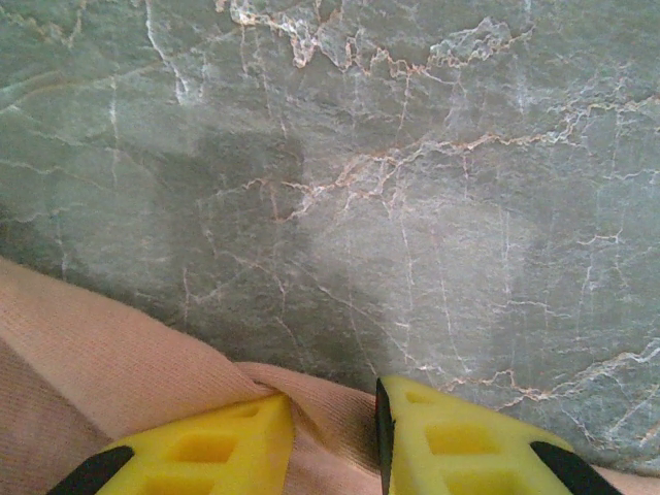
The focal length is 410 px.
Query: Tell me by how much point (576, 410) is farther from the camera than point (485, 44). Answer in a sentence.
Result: Point (576, 410) is farther from the camera than point (485, 44) by 0.9 in.
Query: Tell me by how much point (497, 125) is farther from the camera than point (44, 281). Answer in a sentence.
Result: Point (497, 125) is farther from the camera than point (44, 281) by 0.8 in.
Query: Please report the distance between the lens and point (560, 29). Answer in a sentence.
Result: From the look of it, point (560, 29) is 3.8 in from the camera.
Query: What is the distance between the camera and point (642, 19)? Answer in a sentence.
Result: The distance from the camera to point (642, 19) is 4.0 in.
